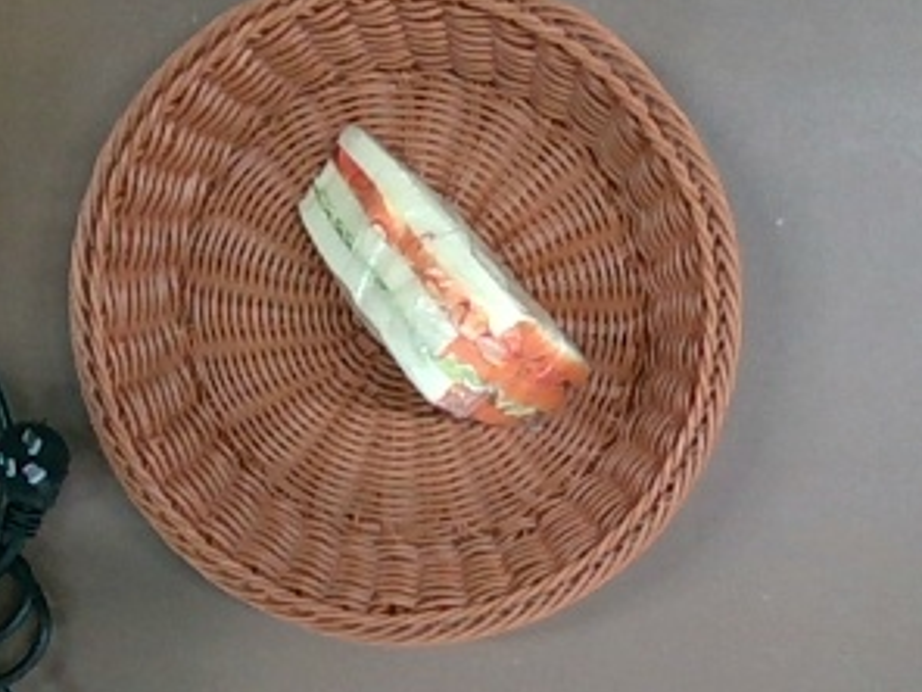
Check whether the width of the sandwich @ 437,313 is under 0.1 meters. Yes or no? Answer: yes
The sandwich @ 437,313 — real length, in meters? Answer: about 0.143 meters
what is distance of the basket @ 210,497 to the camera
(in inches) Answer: about 22.4 inches
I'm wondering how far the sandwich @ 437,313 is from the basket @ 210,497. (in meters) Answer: about 0.170 meters
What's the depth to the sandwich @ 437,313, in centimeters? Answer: about 46.1 centimeters
